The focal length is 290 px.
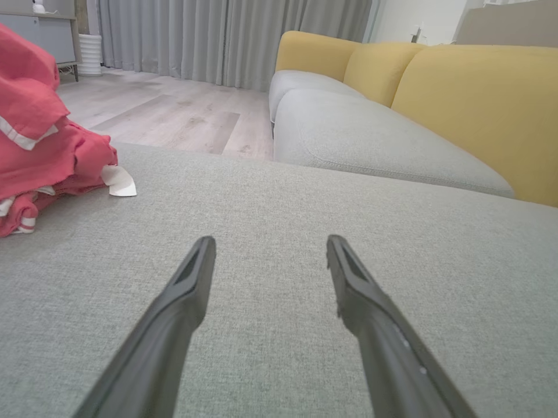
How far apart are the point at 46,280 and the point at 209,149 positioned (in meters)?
1.40

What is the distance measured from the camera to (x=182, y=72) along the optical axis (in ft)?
11.26

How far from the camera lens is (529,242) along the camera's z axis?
0.33 m

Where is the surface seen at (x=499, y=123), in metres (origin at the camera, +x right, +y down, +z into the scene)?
(0.646, -0.250, 0.844)

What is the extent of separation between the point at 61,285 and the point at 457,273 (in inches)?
12.40

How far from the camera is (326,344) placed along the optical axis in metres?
0.18

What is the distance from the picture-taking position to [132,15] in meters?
3.13

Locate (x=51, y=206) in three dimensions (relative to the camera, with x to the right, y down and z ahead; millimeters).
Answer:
(-209, -2, 250)

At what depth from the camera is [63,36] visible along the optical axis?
2164 millimetres

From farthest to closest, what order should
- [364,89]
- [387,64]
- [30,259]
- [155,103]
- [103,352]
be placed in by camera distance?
[155,103] → [364,89] → [387,64] → [30,259] → [103,352]

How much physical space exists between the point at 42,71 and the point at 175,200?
0.15 m

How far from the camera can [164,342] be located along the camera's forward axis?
6.4 cm

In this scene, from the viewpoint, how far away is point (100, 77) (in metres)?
2.76

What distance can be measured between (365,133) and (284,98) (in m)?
0.83

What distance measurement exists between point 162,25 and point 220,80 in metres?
0.84

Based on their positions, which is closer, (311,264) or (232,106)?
(311,264)

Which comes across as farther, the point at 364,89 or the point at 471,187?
the point at 364,89

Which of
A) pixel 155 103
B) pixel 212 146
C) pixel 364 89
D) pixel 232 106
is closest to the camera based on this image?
pixel 212 146

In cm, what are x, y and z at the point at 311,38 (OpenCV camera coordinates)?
(28.7, -152.4, 258.1)

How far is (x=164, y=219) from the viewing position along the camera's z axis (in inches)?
10.10

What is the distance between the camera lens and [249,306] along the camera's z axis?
7.56 inches

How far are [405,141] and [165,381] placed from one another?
814 mm

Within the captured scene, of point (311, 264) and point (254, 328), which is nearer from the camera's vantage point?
point (254, 328)
